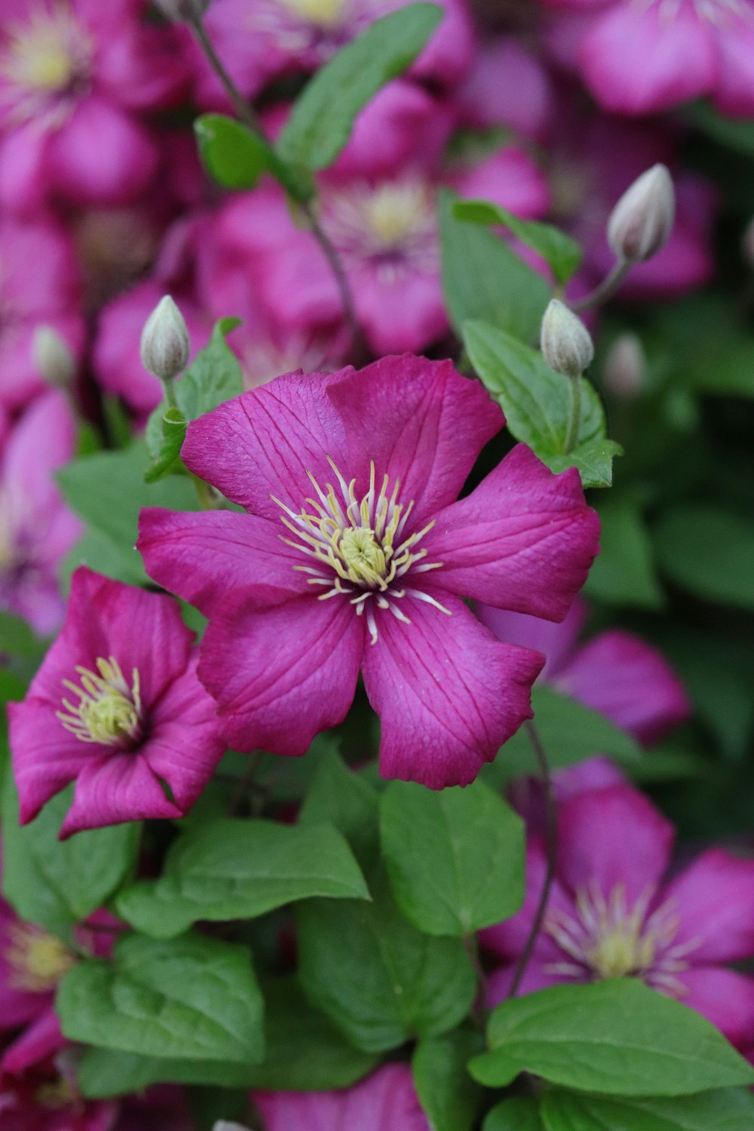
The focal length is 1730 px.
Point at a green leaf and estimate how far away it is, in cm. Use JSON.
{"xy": [280, 1070], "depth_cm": 49.8}
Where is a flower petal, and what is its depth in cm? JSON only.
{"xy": [443, 691], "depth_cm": 42.8}
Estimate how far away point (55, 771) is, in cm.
46.9
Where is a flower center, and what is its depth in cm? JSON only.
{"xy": [359, 545], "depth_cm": 44.9}
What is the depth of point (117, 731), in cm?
47.0
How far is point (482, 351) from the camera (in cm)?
47.7
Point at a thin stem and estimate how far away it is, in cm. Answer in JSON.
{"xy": [304, 207], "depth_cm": 57.1}
